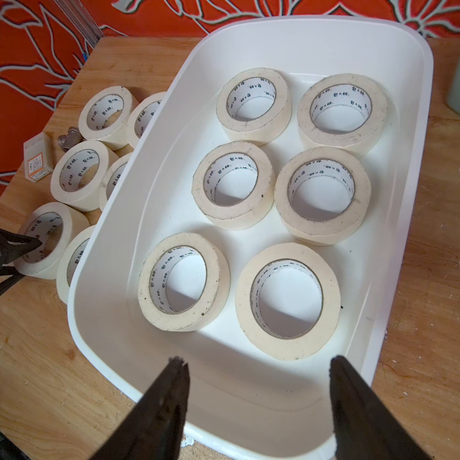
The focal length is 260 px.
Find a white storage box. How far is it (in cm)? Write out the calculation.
Pixel: (258, 401)
Opposite edges: (113, 193), (401, 260)
Size in pixels = √((401 − 113)² + (260 − 193)²) = 296 px
True size ≈ 33.5 cm
Depth = focal length × true size ÷ size in pixels = 260 × 33.5 ÷ 296 = 29.4 cm
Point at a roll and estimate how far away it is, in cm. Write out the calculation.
Pixel: (255, 83)
Opposite edges: (238, 73), (272, 140)
Size in pixels = √((272 − 238)² + (140 − 73)²) = 75 px
True size ≈ 12.3 cm
Depth = focal length × true size ÷ size in pixels = 260 × 12.3 ÷ 75 = 42.6 cm
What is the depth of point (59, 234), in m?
0.45
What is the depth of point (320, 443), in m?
0.19
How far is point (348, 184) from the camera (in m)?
0.34
